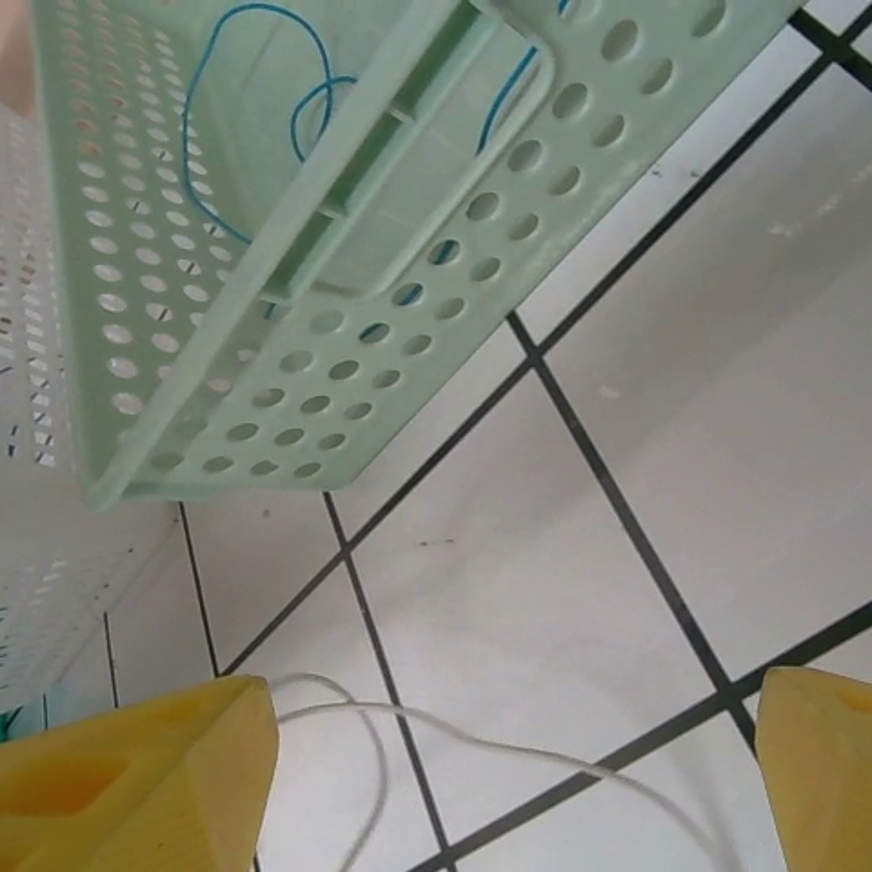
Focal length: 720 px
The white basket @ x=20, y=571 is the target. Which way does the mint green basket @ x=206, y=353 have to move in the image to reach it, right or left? Left
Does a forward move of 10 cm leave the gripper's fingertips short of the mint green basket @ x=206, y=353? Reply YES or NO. NO
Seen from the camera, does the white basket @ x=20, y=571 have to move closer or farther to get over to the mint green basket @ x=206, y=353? Closer
